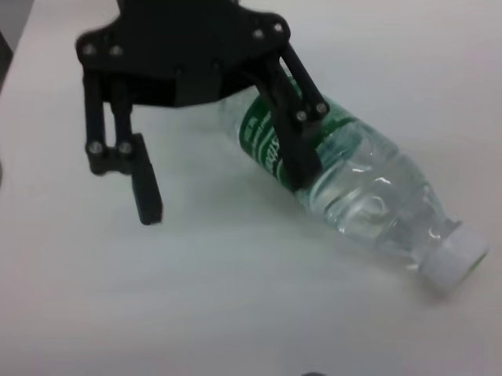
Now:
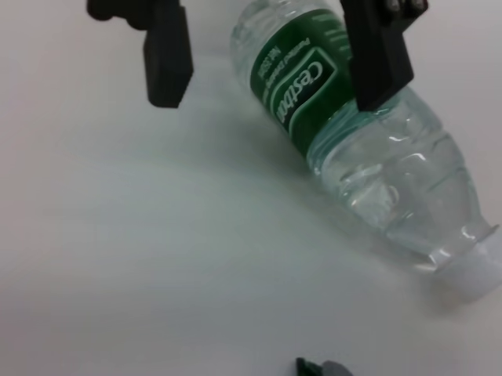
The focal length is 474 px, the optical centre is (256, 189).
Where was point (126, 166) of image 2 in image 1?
[156, 236]
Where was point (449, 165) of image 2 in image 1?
[410, 181]
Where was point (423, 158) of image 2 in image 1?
[386, 181]
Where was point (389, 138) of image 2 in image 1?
[354, 170]
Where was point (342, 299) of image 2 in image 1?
[352, 308]
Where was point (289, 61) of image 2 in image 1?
[265, 125]
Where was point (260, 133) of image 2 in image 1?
[258, 183]
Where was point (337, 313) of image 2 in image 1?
[350, 321]
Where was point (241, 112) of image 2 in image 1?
[240, 169]
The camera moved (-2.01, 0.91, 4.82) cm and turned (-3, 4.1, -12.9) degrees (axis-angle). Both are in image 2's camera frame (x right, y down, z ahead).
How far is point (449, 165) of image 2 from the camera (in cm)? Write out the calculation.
In image 1: (410, 181)
Lens distortion: small
Without the rotation = (410, 181) rotated by (3, -4.1, 12.9) degrees = (374, 187)
Shift in x = 374 − 449 = -75 px
Pixels from centre = 374 − 256 = 118 px
Depth = (focal length × move right − pixels from centre × move ahead) ÷ shift = (474 × (-2.01) − 118 × 4.82) ÷ (-75) = (-952.74 − 568.76) ÷ (-75) = -1521.5 ÷ (-75) = 20.3 cm
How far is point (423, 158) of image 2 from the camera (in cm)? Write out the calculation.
In image 1: (386, 181)
Lens distortion: small
Without the rotation = (386, 181) rotated by (3, -4.1, 12.9) degrees = (352, 182)
Shift in x = 352 − 423 = -71 px
Pixels from centre = 352 − 256 = 96 px
Depth = (focal length × move right − pixels from centre × move ahead) ÷ shift = (474 × (-2.01) − 96 × 4.82) ÷ (-71) = (-952.74 − 462.72) ÷ (-71) = -1415.46 ÷ (-71) = 19.9 cm
